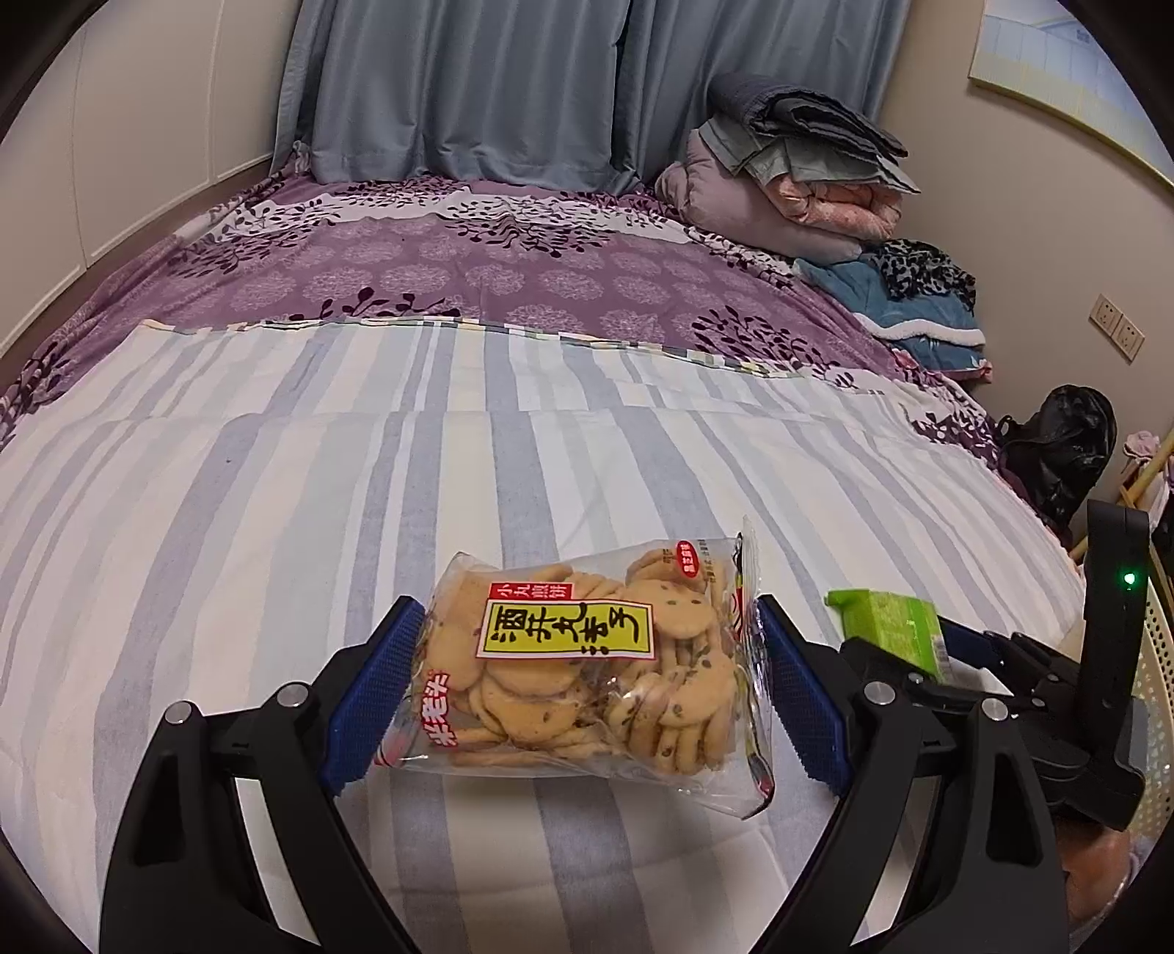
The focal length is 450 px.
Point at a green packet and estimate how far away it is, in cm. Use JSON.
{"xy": [899, 624], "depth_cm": 17.8}
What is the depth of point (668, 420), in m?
0.326
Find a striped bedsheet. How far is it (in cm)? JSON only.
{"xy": [218, 511], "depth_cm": 18.4}
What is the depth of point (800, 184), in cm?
88.3
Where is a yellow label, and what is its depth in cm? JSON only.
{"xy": [527, 627], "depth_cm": 9.9}
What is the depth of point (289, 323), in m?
0.415
